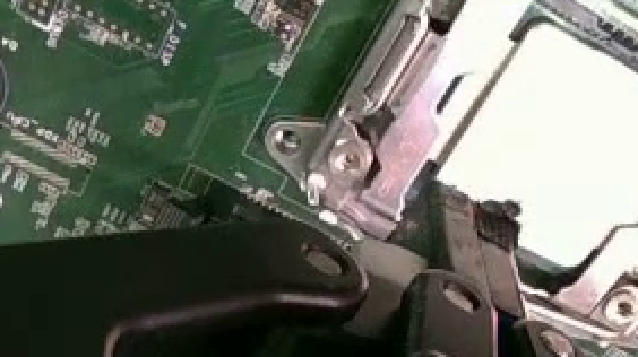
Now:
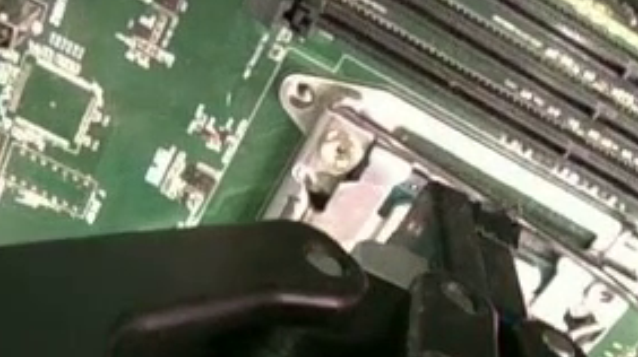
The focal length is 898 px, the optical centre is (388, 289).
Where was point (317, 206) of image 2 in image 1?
[438, 31]
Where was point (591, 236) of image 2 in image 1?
out of view
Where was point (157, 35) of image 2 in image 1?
out of view
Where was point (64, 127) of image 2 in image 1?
out of view
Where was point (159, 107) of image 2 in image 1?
out of view
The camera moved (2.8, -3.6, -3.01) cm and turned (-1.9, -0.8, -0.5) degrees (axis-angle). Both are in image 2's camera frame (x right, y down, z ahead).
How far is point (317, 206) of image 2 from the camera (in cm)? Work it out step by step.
Match in image 1: (438, 31)
Lens distortion: small
Corrected for the turn = (438, 31) rotated by (1.9, 0.8, 0.5) degrees = (454, -1)
Shift in y = -1 - 206 = -207 px
Pixels from centre = -1 - 289 = -290 px
Depth = (focal length * move down - pixels from centre * move ahead) / shift = (898 * (-3.6) - (-290) * (-3.01)) / (-207) = (-3232.8 - 872.9) / (-207) = -4105.7 / (-207) = 19.8 cm
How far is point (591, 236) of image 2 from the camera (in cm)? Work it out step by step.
Match in image 1: out of view, so can't triangulate
Estimated depth: about 20.3 cm
